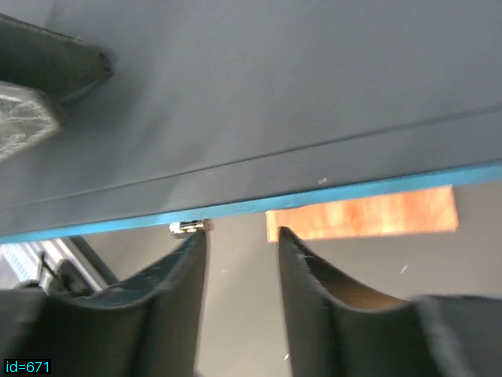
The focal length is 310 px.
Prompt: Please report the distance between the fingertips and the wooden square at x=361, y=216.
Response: 26.9cm

